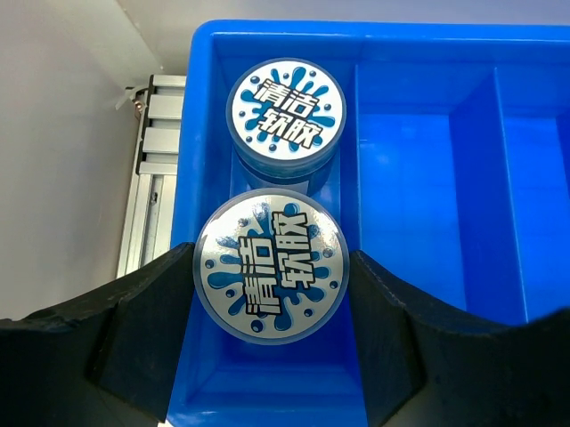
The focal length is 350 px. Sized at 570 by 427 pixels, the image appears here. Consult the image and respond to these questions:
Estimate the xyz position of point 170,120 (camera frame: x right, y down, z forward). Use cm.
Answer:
(-9.3, -7.8, 28.2)

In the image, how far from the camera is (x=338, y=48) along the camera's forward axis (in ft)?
0.621

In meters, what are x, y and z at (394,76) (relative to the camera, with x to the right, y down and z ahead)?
(0.066, -0.086, 0.212)

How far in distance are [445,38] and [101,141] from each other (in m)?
0.234

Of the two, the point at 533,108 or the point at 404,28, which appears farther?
the point at 533,108

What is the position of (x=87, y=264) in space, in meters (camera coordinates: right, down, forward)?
(-0.137, 0.033, 0.241)

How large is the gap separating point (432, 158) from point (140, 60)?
0.242 m

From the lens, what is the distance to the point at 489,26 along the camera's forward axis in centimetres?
18.5

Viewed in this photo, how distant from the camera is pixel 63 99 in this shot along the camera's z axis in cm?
21.0

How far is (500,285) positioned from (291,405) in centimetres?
13.2

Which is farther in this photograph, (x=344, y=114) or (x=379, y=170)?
(x=379, y=170)

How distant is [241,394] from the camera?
0.157 meters

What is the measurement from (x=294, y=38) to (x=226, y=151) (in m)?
0.079

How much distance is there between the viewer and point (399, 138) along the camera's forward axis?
254mm

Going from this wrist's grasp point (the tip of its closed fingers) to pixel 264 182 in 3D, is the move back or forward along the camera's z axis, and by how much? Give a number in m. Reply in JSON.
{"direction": "forward", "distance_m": 0.054}

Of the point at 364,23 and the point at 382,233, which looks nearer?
the point at 364,23

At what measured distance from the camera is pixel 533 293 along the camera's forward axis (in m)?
0.232

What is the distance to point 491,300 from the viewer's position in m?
0.201

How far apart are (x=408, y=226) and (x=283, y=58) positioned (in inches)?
5.36

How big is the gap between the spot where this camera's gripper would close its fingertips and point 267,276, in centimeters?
1.4

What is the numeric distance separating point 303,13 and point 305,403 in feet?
0.793

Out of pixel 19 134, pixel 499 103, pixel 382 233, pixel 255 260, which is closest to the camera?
pixel 255 260

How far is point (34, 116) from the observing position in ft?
0.614

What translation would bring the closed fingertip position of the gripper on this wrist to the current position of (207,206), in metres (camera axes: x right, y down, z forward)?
(-0.033, -0.022, 0.027)

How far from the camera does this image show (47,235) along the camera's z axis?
20.1cm

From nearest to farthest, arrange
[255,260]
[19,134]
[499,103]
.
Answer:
[255,260] → [19,134] → [499,103]

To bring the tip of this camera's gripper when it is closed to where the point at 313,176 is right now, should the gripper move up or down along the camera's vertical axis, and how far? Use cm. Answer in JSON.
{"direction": "up", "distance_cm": 3.9}
